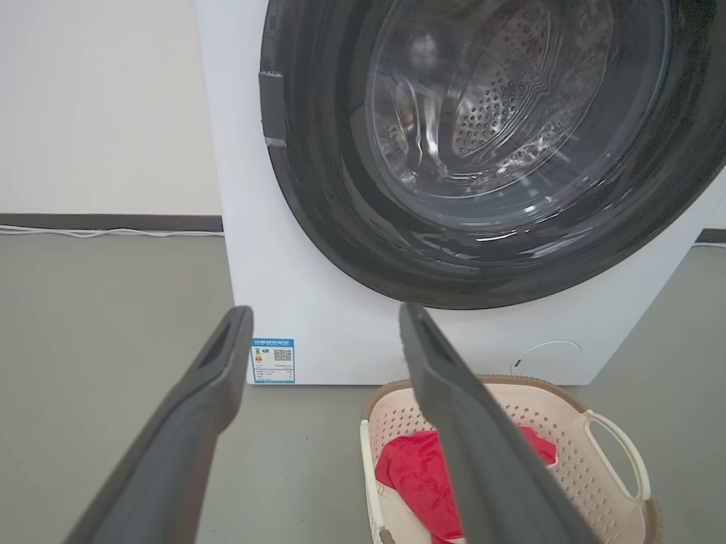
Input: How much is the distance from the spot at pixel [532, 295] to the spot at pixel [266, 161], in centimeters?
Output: They're about 38.2cm apart.
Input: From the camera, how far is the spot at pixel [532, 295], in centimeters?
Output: It's roughly 51.1cm from the lens.
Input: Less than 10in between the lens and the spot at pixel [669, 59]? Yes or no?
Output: No.
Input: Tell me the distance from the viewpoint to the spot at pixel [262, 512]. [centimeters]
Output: Maybe 49.9cm.
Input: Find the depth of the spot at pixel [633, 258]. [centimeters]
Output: The camera is 51.3cm from the spot at pixel [633, 258].
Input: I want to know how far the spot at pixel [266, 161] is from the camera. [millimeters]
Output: Depth: 421mm.
